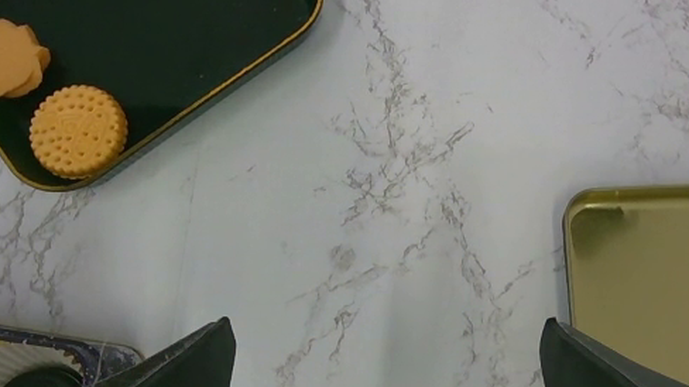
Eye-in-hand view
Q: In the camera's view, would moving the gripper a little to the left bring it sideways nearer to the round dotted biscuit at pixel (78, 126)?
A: yes
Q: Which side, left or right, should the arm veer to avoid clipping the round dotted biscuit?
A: right
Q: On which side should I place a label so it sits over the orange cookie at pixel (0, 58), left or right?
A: left
